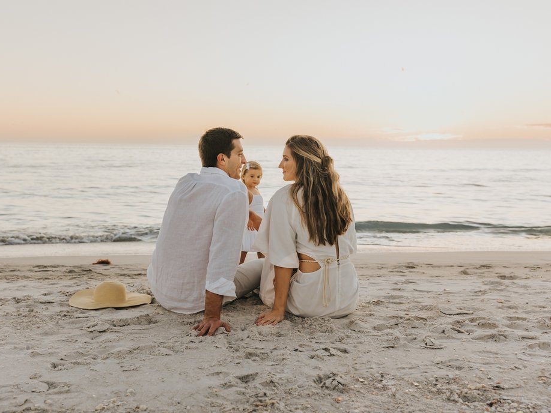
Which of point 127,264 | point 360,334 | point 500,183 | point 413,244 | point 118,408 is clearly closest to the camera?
point 118,408

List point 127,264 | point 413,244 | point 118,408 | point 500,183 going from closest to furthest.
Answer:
point 118,408, point 127,264, point 413,244, point 500,183

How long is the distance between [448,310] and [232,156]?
2.31 meters

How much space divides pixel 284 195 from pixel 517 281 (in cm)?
341

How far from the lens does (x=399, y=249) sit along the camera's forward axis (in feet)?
31.2

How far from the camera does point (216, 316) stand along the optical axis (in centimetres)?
356

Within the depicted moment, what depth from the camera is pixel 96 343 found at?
132 inches

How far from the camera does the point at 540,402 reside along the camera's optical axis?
2.53 metres

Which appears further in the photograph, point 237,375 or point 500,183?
point 500,183

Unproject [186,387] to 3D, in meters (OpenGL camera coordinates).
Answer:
(-0.49, -1.00, -2.68)

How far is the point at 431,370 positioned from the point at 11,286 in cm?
421

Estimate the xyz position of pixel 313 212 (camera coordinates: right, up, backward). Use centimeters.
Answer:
(28, -4, -359)

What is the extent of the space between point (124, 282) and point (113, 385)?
305 centimetres

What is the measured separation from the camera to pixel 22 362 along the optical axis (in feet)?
9.72

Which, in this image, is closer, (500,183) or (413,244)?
(413,244)

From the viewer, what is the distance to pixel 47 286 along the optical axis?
5.07 meters

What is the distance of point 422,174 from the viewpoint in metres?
33.4

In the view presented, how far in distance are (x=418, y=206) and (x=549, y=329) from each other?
1356 cm

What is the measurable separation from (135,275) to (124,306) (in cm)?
204

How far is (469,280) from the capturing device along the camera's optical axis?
574cm

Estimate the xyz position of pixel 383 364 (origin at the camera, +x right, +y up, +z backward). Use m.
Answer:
(0.67, -0.98, -3.06)

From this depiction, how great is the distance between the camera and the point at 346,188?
2529 centimetres
